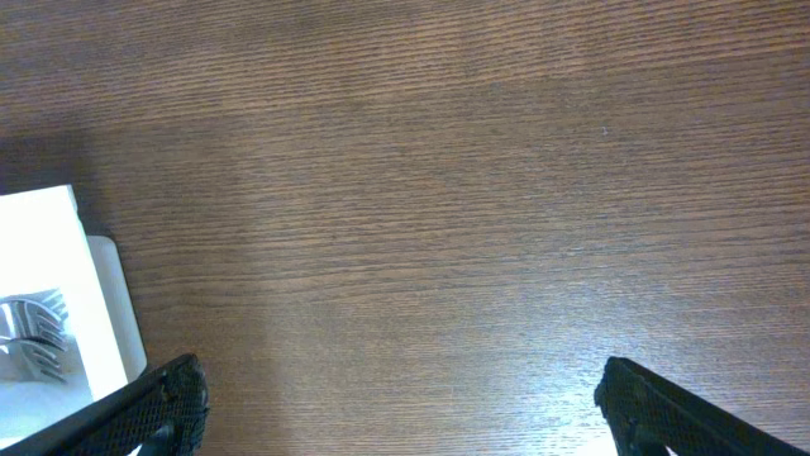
Distance from the jaw tips to the fork seen at column 29, row 321 along the approach axis (inches)? Format: JSON -> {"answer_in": 4.5}
For alignment with the fork seen at column 29, row 321, would you move the gripper left or right? Format: JSON -> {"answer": "left"}
